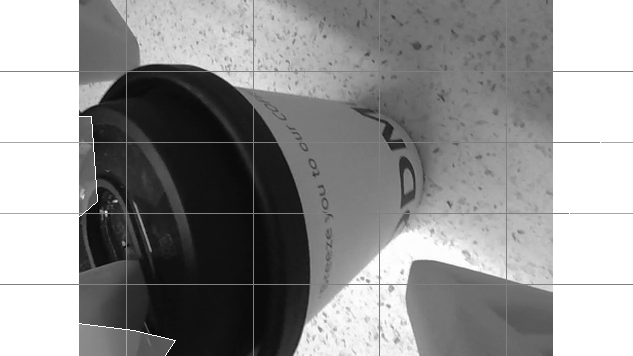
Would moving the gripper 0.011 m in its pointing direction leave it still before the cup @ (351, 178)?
Yep
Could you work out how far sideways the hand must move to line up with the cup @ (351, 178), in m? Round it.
0.02 right
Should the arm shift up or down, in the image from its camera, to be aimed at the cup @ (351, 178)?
up
